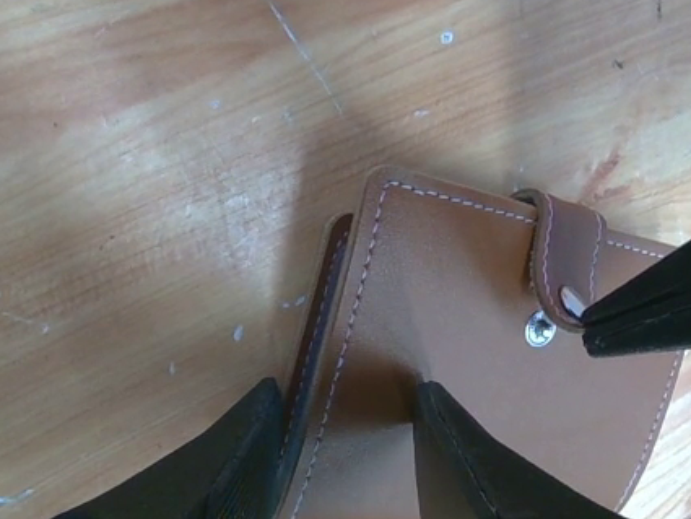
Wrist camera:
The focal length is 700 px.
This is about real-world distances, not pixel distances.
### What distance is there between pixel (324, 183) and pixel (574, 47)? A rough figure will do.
Approximately 7 cm

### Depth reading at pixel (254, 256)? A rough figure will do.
Approximately 14 cm

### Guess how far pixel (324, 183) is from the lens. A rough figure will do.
Approximately 15 cm

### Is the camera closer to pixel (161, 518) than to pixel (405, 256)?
Yes

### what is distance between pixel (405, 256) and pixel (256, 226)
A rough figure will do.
Approximately 3 cm

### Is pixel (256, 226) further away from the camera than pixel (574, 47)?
No

